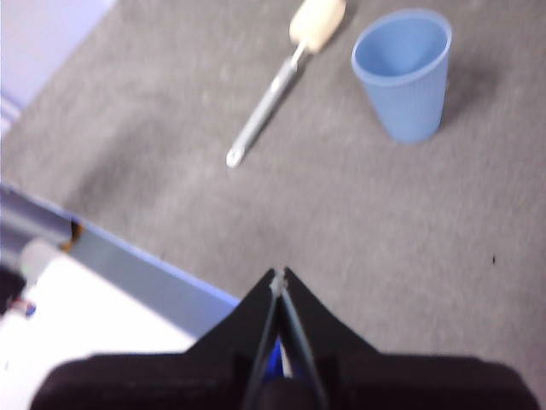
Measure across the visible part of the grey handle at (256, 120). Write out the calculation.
Physical size ≈ 16.3 cm
Endpoints: (229, 166), (294, 60)
Apparent size = √((294 - 229)² + (166 - 60)²) = 124 px
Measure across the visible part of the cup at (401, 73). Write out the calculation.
Physical size ≈ 8.0 cm
Endpoints: (353, 68), (446, 79)
Apparent size = √((446 - 353)² + (79 - 68)²) = 94 px
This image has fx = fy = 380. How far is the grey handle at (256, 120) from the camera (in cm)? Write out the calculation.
Distance from the camera = focal length × physical size / apparent size = 380 × 16.3 / 124 = 50.0 cm
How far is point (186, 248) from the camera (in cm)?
45.6
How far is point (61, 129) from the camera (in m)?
0.70
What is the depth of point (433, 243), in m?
0.35
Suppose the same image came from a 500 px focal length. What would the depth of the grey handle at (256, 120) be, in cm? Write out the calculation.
Distance from the camera = focal length × physical size / apparent size = 500 × 16.3 / 124 = 65.7 cm
